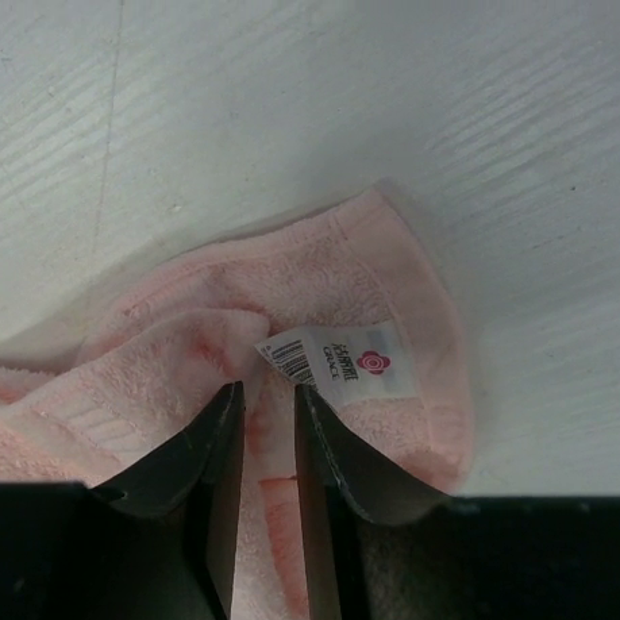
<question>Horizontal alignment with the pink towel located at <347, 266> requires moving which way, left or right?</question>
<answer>My answer: right.</answer>
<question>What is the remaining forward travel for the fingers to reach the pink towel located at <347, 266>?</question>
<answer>22 millimeters.</answer>
